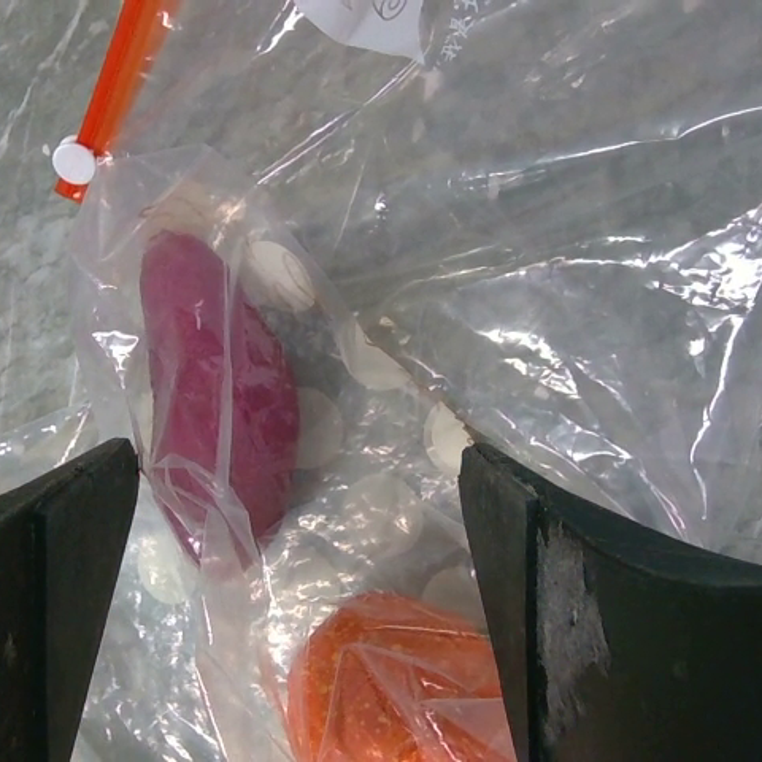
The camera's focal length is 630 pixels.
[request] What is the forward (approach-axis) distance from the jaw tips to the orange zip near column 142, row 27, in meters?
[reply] 0.13 meters
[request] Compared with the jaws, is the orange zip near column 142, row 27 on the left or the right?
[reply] left
